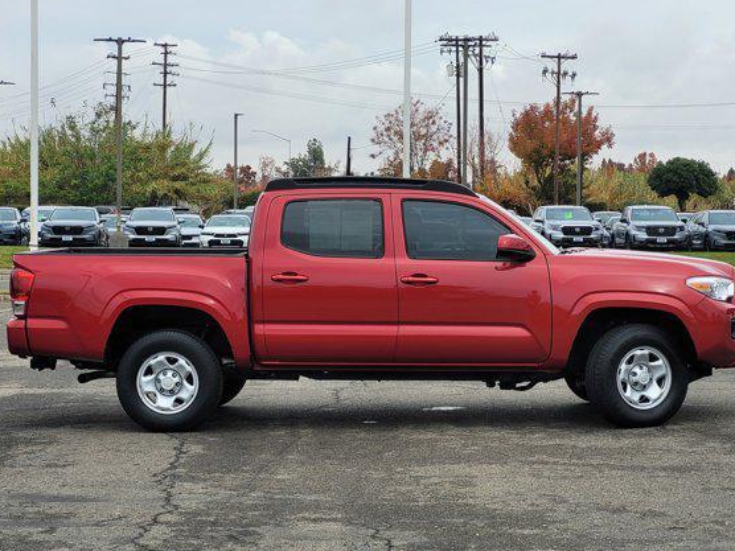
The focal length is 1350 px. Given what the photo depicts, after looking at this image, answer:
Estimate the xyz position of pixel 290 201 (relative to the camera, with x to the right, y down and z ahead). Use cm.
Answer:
(-59, -57, 1035)

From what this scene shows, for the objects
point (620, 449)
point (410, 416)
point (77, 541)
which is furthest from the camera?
point (410, 416)

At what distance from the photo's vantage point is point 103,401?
12.0 m

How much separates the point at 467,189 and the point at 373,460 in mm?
2509

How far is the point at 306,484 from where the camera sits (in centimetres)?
809

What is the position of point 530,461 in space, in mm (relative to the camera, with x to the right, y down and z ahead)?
(1075, 1227, 8857)

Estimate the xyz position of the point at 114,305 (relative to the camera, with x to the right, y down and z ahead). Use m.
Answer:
(-1.90, 0.23, 10.13)

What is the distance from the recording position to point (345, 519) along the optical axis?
7091mm

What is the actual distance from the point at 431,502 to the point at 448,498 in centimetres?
14

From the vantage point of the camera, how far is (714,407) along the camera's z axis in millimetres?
11387

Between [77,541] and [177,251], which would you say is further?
[177,251]

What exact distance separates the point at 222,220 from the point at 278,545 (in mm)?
38000

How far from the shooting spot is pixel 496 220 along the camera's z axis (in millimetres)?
10328

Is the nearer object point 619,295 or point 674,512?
point 674,512

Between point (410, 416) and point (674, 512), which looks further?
point (410, 416)

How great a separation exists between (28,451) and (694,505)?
15.0 feet

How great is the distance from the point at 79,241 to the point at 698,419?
125 feet

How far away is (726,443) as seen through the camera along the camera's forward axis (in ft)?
31.3

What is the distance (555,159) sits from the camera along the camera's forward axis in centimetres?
7250

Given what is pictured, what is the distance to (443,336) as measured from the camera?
10020 millimetres

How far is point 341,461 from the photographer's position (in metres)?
8.91

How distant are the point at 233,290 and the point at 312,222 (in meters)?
0.80

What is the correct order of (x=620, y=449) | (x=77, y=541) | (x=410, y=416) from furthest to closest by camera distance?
1. (x=410, y=416)
2. (x=620, y=449)
3. (x=77, y=541)
